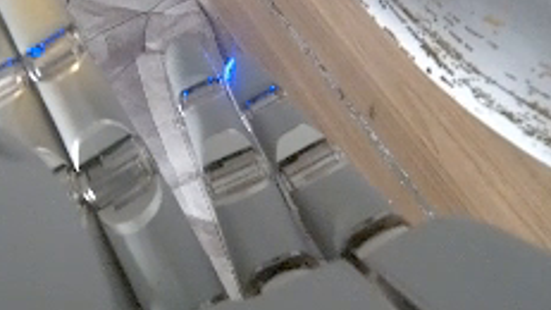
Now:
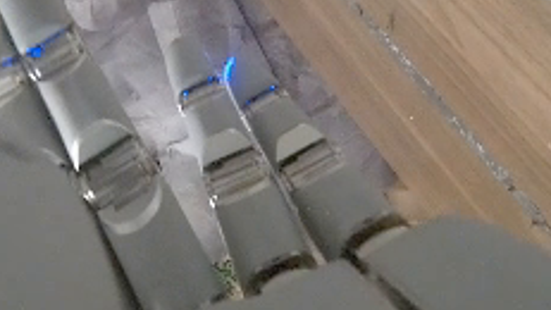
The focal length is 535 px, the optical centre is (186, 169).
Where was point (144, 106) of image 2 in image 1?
hidden
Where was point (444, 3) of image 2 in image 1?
[422, 110]
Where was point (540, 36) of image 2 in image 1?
[513, 164]
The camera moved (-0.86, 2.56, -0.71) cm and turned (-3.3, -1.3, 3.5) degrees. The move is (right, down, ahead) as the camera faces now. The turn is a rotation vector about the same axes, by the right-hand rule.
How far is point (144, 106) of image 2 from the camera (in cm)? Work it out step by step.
In image 1: hidden, so can't triangulate
Depth by eye ~ 70.2 cm
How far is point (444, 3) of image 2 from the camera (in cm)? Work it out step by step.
In image 1: (422, 110)
Lens distortion: small, but non-square pixels can throw off triangulation
Depth by eye ~ 25.4 cm
